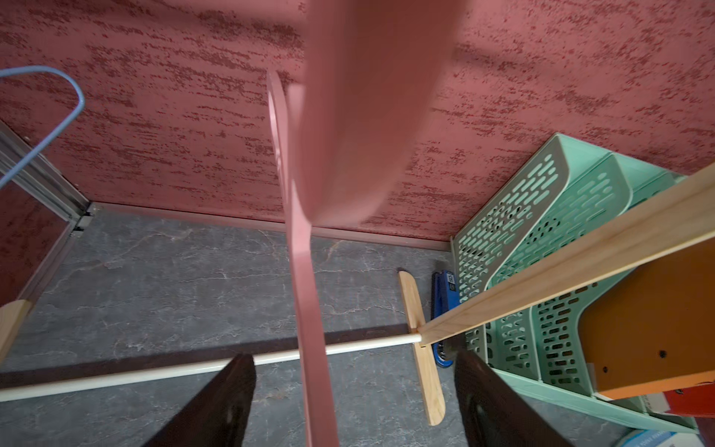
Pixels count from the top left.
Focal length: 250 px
camera to the surface at 467,195 distance pls
Answer in cm. Format: JSON
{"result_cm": 44.7}
Say the depth of the surface at 569,55. Answer in cm. Format: JSON
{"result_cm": 26.2}
Kindly provide the distance between the surface at 534,159 and the surface at 394,323. Answer in cm. Format: JSON
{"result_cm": 32.7}
